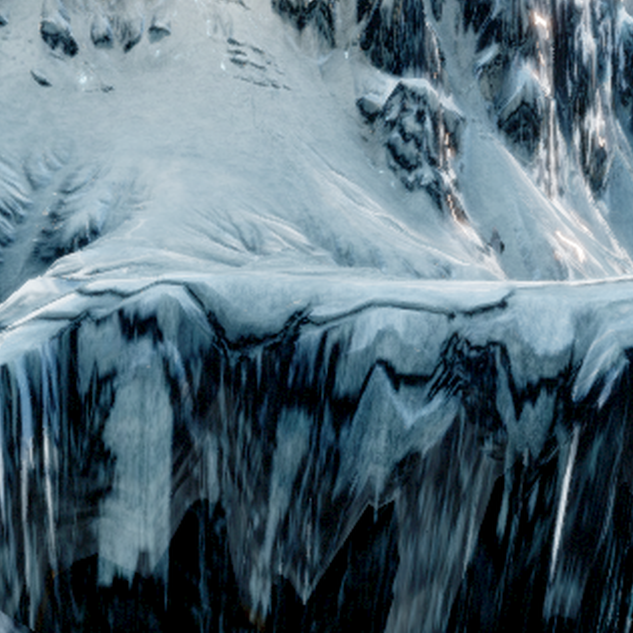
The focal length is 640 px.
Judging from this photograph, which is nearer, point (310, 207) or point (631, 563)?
point (631, 563)

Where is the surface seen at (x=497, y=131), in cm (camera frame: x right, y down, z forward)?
(169, -171, 638)

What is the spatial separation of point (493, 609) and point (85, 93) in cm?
390

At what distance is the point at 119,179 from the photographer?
11.2 ft

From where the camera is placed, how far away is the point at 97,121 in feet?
13.2

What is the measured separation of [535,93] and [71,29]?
4.34m

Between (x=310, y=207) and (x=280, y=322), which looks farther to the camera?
(x=310, y=207)

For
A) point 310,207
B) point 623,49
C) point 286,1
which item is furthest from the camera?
point 623,49

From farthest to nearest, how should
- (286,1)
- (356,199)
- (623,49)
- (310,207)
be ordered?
(623,49) → (286,1) → (356,199) → (310,207)

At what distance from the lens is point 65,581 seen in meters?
1.54

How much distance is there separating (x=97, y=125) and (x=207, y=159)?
0.76 m

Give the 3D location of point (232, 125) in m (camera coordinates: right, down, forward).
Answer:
(-0.56, -1.22, 4.29)

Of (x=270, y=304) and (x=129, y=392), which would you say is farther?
(x=270, y=304)

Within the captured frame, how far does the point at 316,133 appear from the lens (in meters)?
4.60

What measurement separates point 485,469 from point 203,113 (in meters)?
3.43

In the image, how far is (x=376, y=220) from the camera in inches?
151

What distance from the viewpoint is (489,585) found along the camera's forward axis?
1.60m

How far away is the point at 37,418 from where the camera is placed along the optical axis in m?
1.46

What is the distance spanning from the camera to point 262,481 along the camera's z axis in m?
1.62

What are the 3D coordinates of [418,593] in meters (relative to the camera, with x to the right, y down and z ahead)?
(0.25, 0.69, 1.55)

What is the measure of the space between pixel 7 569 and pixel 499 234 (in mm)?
4585

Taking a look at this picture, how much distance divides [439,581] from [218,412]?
27.2 inches

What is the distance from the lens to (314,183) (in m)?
3.98
